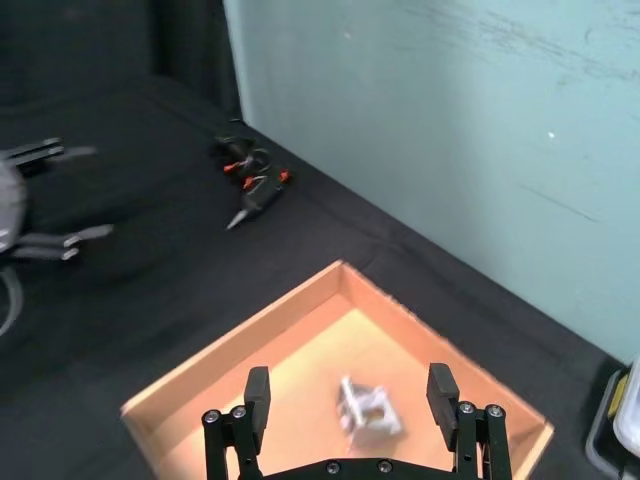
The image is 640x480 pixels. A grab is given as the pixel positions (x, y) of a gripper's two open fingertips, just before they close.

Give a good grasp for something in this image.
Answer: [[343, 371], [379, 468]]

